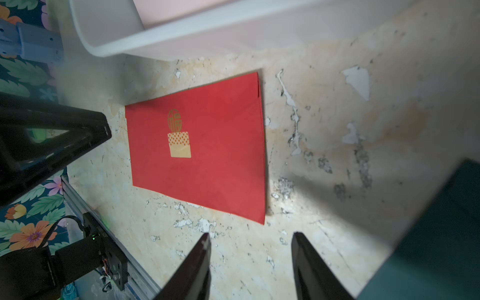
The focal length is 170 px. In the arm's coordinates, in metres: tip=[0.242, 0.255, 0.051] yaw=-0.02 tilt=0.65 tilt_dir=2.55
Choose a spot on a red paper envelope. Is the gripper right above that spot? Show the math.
Red paper envelope: at (197, 139)
Where the gripper would land: (278, 208)
Error right in the image ≈ -0.088 m
Error up in the image ≈ 0.047 m
Image right, in the arm's axes = (cos(yaw), sin(yaw)) = (cos(-0.02), sin(-0.02)) = (1.000, -0.020)
Image up, in the arm's axes = (-sin(yaw), cos(yaw)) = (0.020, 1.000)
Move = error right × image right + error up × image up = -0.088 × (1.000, -0.020) + 0.047 × (0.020, 1.000) = (-0.087, 0.049) m
Target = tip + move = (0.242, 0.255) + (-0.087, 0.049) = (0.155, 0.304) m
Distance to move = √((-0.087)² + 0.049²) = 0.100 m
Lined up (within 0.02 m)? 0.100 ≥ 0.02, so no
